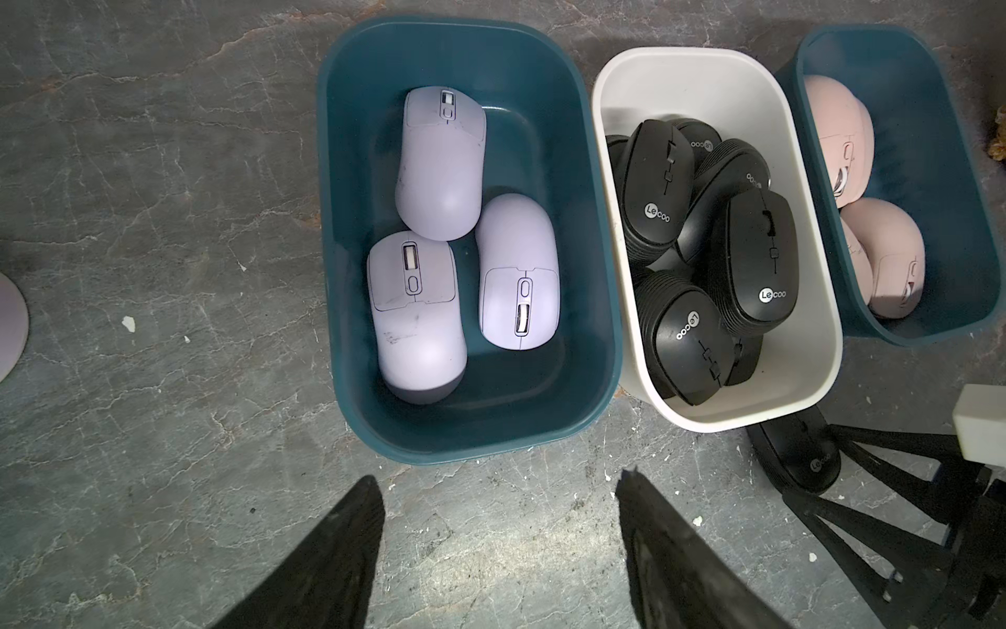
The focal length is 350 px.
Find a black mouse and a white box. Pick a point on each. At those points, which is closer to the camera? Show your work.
Black mouse: at (655, 171), depth: about 24.2 cm
White box: at (714, 86), depth: about 28.1 cm
Compare the depths: 24.2 < 28.1
Closer: black mouse
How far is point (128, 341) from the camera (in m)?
0.222
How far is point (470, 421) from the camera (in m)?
0.239
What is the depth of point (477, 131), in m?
0.243
